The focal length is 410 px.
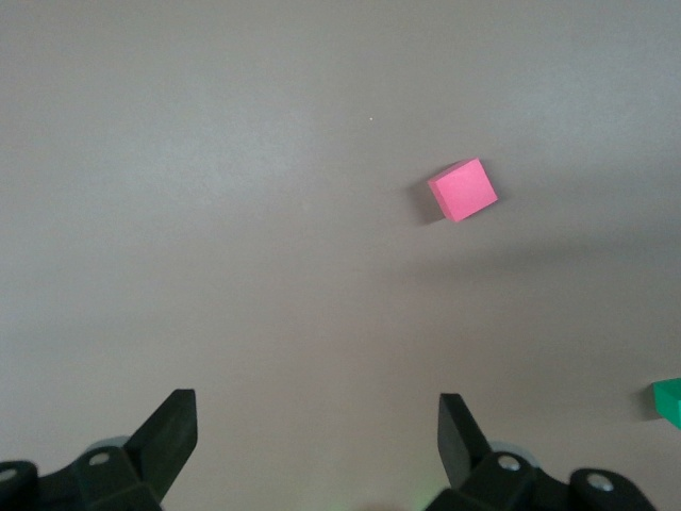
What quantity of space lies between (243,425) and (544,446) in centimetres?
47.8

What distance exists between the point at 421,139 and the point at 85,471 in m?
0.54

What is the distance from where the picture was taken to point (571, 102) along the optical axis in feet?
1.78

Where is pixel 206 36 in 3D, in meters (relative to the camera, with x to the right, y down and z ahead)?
(-0.183, -0.298, 0.546)

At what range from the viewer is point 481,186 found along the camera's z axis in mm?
512

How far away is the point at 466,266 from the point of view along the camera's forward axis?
1.943 feet

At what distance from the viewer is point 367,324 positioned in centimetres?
61.6

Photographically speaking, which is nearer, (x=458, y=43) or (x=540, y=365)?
(x=458, y=43)

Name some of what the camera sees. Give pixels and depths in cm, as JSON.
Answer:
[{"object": "red cube", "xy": [463, 190], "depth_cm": 51.3}]

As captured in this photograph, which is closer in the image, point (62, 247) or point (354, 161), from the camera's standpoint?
point (354, 161)

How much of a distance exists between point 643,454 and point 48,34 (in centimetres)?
106.1

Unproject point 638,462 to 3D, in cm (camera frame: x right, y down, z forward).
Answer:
(46.3, 31.8, 64.2)

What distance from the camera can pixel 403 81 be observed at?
1.793ft

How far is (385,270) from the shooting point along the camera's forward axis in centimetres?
59.9

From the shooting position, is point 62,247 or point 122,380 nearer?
point 62,247

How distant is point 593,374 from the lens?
2.023 feet

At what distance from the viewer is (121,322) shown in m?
0.63

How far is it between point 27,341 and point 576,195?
2.802 ft
